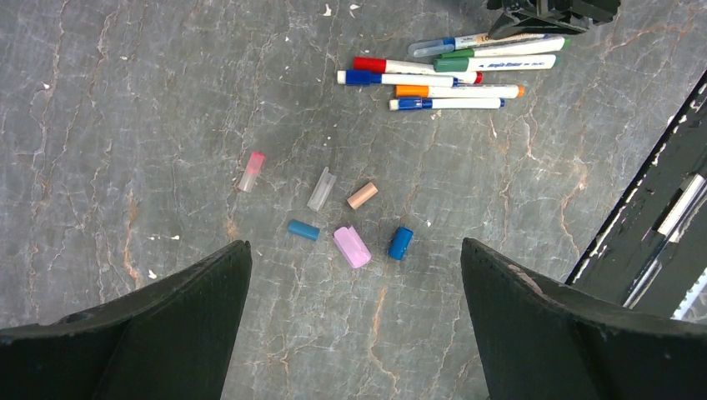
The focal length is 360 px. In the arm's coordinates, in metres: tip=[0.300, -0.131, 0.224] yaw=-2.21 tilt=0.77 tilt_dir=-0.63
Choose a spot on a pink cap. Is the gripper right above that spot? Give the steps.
Pink cap: pixel (347, 239)
Where the gripper would land: (359, 196)
Offset right in the image ≈ -0.012 m
Offset up in the image ≈ -0.041 m
Image right, in the arm's axes = (cos(yaw), sin(yaw)) = (cos(-2.21), sin(-2.21)) = (-0.597, -0.803)
Image up, in the arm's axes = (-sin(yaw), cos(yaw)) = (0.803, -0.597)
Move = offset right × image right + offset up × image up = -0.012 × (-0.597, -0.803) + (-0.041) × (0.803, -0.597) = (-0.026, 0.034) m
Target = tip + move = (0.300, -0.131) + (-0.026, 0.034) = (0.274, -0.097) m
Distance to move = √((-0.026)² + 0.034²) = 0.043 m
Lined up (within 0.02 m)? 0.043 ≥ 0.02, so no
